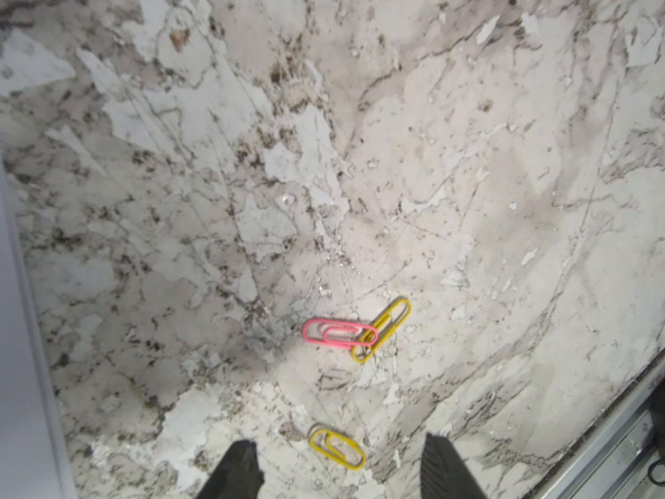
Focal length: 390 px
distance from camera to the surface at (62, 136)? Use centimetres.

Somewhere near 9.5 centimetres.

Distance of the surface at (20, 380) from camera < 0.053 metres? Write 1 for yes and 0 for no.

0

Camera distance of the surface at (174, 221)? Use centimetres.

Close to 10.9 centimetres.

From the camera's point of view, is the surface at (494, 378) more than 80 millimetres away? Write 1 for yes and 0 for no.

1

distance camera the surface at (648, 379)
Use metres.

Close to 0.225 metres.

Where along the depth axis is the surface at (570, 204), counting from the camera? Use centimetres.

Somewhere near 17.4 centimetres.

